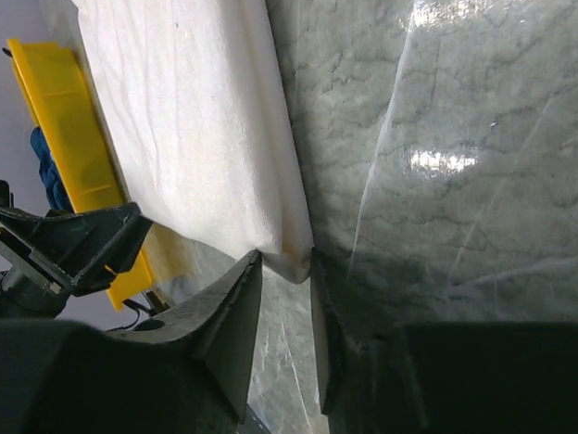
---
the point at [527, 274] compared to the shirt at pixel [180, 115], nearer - The point at [527, 274]
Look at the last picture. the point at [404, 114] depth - 9.4 cm
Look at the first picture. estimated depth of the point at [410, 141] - 9.5 cm
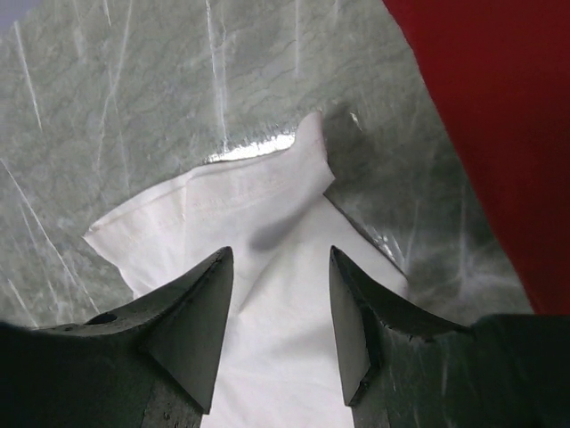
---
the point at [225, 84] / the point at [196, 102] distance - 2.1 cm
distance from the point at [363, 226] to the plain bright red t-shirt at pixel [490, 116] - 8.5 cm
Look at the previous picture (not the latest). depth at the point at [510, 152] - 7.5 cm
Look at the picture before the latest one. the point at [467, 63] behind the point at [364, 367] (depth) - 3.0 cm
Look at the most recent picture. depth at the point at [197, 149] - 18.9 cm
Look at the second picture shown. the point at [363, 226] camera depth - 16.5 cm
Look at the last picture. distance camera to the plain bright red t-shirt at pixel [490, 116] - 8.8 cm
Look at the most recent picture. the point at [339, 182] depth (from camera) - 16.3 cm
